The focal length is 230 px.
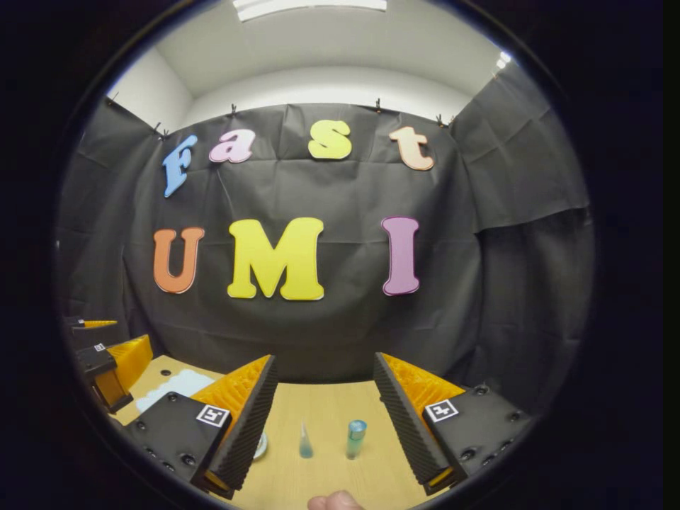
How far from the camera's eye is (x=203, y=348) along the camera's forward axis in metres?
0.681

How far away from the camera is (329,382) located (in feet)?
2.386

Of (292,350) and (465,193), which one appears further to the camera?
(465,193)

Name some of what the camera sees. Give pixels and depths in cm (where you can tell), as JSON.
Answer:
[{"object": "thin pointed vial", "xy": [304, 443]}, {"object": "white mat", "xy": [176, 385], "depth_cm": 47.4}, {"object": "small blue-green bottle", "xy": [355, 438]}, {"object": "round little jar", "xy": [260, 445]}]

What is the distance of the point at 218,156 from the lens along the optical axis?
795mm

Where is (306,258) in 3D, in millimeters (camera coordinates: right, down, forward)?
(-113, 12, 747)

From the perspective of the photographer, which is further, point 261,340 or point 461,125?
point 461,125

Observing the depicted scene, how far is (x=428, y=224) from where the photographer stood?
841 millimetres

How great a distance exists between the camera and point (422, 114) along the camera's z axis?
1043mm

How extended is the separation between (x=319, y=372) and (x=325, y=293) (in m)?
0.349

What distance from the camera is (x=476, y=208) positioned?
3.066 ft

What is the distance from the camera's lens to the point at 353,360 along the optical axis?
74.1 cm

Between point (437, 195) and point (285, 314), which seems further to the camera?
point (437, 195)

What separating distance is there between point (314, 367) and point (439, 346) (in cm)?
52.2

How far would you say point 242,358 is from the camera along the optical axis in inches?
27.53

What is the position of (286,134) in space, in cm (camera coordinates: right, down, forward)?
(-22.6, -60.7, 83.3)

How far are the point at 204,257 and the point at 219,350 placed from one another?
0.415 metres

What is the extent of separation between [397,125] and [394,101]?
1.110 ft
